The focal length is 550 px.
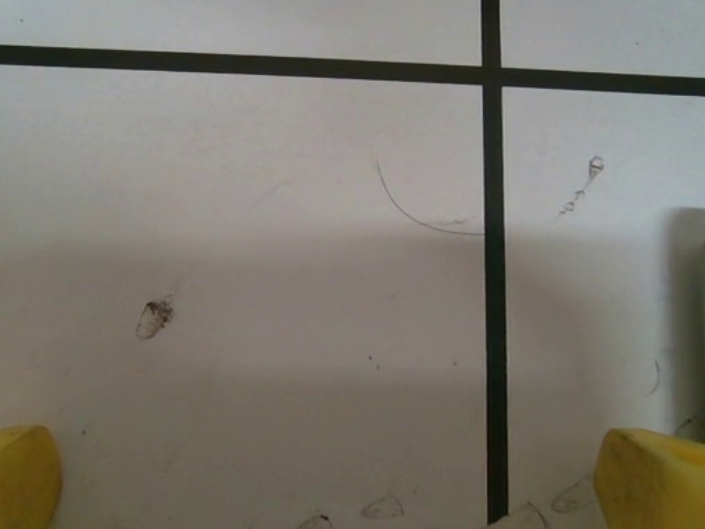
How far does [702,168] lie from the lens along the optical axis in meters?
0.11

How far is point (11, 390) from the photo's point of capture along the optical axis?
0.09m

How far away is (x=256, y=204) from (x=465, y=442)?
0.06m

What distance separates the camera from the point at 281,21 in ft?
0.35

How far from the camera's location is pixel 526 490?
0.333 ft

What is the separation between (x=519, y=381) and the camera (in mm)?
103

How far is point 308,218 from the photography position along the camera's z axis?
0.335 ft

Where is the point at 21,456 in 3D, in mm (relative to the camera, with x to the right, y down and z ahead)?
(-51, 29, 81)

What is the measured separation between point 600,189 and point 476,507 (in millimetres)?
64

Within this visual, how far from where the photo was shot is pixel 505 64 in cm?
11.0

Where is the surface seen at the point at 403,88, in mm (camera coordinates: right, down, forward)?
(10, -34, 107)

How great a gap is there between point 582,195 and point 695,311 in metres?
0.03

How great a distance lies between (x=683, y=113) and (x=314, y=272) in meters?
0.08

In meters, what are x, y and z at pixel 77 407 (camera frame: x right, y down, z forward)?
(-0.049, 0.025, 0.094)

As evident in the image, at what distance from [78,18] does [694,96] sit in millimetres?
123

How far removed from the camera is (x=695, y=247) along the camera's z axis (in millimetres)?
110

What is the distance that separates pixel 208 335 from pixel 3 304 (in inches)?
1.47

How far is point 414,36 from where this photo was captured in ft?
0.35
